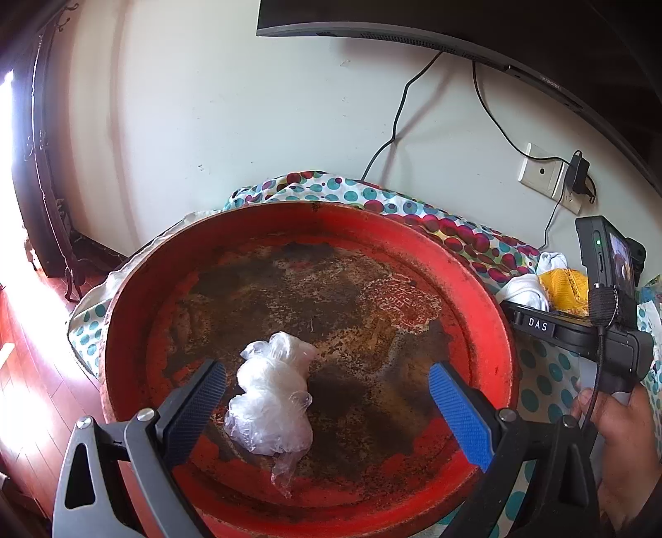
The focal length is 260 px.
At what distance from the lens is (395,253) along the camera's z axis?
0.30 m

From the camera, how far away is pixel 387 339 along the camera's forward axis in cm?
20.2

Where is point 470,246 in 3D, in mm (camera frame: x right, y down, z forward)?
(221, -60, 346)

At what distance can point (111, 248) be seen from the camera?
1064 millimetres

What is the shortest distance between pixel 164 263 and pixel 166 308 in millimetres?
45

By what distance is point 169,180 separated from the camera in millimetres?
636

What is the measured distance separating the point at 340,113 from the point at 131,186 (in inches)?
32.91

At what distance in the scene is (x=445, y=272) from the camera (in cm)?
25.1

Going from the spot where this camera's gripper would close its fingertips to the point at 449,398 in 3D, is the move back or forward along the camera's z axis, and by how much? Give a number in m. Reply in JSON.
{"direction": "back", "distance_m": 0.041}

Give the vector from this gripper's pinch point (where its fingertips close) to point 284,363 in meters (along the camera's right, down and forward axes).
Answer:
(-0.023, 0.009, 0.006)

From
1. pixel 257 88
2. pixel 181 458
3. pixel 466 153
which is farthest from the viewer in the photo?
pixel 257 88

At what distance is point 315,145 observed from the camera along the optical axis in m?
0.46

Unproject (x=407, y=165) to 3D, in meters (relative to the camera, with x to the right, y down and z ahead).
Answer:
(0.152, -0.227, 0.425)

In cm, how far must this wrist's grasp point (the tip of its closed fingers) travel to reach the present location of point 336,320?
8.3

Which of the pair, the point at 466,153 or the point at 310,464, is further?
the point at 466,153

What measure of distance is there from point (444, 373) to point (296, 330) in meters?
0.13

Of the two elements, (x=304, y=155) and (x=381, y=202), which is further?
(x=304, y=155)

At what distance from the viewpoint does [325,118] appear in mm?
419

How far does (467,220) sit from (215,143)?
1.967 feet

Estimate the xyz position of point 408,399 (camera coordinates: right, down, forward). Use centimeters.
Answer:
(5.7, 8.0, 16.0)

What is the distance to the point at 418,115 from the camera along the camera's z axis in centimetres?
36.0

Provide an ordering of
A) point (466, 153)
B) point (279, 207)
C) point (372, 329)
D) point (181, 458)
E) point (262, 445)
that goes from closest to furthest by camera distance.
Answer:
point (181, 458)
point (262, 445)
point (372, 329)
point (279, 207)
point (466, 153)

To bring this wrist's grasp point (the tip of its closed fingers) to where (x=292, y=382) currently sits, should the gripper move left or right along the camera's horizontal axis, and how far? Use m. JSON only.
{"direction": "left", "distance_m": 0.018}

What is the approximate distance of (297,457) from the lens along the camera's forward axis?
0.382ft

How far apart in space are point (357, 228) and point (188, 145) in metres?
0.57

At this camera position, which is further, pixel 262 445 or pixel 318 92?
pixel 318 92

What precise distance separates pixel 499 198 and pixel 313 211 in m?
0.37
